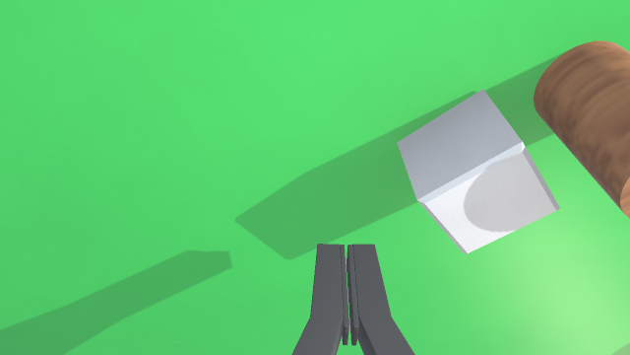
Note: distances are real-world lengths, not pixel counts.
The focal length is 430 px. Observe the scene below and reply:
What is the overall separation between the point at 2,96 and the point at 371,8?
0.366 feet

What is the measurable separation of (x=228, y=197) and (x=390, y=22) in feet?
0.272

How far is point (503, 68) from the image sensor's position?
0.432ft

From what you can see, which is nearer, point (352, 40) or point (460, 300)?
point (352, 40)

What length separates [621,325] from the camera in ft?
0.764

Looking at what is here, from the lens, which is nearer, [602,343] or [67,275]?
[67,275]

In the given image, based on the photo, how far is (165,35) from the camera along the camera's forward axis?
120mm

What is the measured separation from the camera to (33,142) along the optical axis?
139mm

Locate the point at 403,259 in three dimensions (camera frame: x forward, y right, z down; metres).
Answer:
(0.187, 0.038, 0.036)

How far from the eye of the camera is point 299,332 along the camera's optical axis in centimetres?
22.0

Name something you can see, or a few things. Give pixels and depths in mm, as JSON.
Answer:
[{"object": "cylinder", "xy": [592, 111], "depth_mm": 113}, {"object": "block", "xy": [475, 175], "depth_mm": 117}]

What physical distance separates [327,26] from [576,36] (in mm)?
74

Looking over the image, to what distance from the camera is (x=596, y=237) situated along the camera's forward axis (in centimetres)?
18.5

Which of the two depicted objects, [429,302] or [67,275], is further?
[429,302]

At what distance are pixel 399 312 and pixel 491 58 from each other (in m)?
0.133

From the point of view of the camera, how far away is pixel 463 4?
0.389ft

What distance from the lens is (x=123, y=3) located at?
11.4cm

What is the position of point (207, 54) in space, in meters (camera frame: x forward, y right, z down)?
(0.124, -0.031, -0.035)
